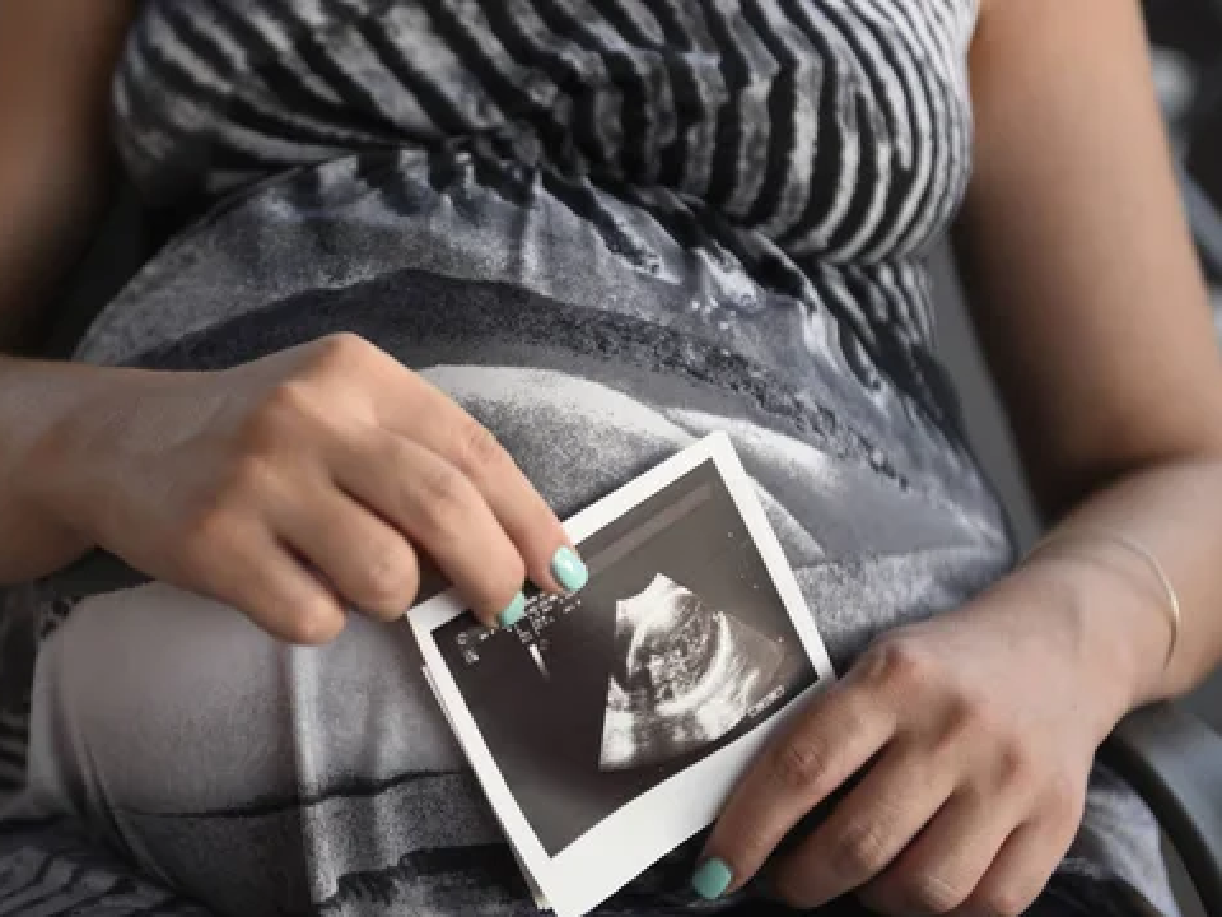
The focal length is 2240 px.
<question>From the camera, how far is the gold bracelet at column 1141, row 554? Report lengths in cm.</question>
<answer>72.3</answer>
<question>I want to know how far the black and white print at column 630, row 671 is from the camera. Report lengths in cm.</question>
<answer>65.2</answer>
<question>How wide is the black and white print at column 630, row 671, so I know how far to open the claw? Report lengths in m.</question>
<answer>0.099</answer>
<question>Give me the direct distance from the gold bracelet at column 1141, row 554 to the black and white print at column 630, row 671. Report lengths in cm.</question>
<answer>18.7</answer>
